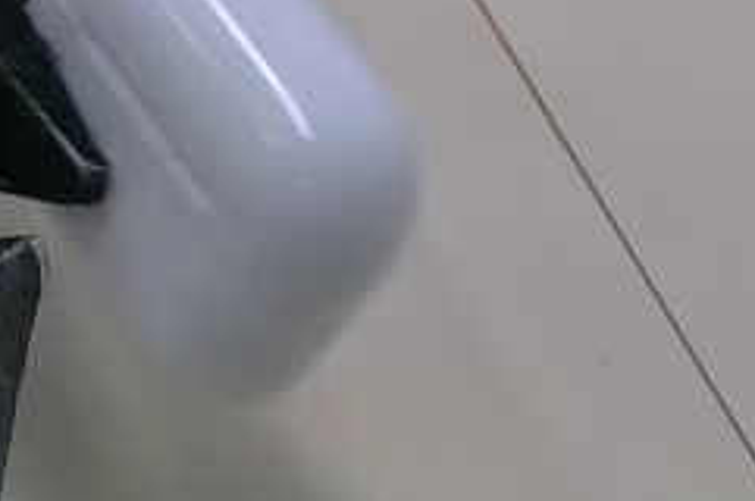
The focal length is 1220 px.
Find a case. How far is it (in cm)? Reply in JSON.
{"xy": [217, 129], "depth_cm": 11.2}
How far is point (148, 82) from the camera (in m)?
0.116
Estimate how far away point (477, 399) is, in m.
0.291
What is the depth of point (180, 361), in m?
0.120
